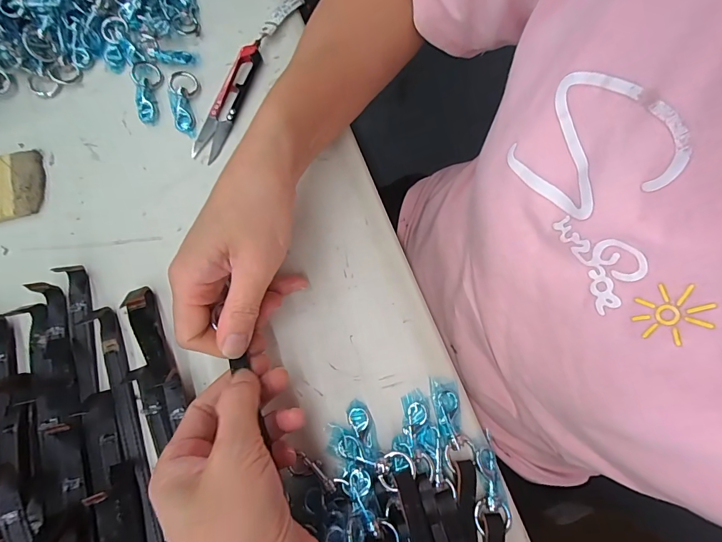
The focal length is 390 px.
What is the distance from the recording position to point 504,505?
23.7cm

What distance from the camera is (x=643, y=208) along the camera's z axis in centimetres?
18.5

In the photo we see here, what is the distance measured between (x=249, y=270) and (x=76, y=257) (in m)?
0.166

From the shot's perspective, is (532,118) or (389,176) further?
(389,176)

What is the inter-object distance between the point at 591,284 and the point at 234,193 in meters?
0.209

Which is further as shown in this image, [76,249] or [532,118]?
[76,249]

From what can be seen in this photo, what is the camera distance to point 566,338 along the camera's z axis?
23.3 cm

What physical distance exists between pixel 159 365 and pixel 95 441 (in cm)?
6.2

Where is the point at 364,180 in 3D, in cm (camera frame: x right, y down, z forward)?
(0.2, -7.2, 30.5)

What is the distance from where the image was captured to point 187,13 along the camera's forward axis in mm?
334

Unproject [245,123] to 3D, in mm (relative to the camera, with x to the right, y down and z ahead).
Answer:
(-94, -120, 314)

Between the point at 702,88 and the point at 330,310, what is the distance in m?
0.228

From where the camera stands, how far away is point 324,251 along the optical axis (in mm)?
288

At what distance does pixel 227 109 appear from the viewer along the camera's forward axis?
12.44 inches

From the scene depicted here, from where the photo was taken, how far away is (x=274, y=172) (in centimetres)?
21.8

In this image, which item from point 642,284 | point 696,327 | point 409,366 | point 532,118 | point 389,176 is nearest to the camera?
point 696,327

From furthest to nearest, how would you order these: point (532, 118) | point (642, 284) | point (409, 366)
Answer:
point (409, 366), point (532, 118), point (642, 284)

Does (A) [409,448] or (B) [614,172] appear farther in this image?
(A) [409,448]

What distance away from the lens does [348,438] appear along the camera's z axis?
0.248 metres

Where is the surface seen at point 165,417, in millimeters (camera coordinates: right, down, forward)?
(-126, 95, 248)

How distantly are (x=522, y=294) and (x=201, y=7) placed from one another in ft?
1.186

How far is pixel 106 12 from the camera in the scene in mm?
330

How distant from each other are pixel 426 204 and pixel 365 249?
0.503ft
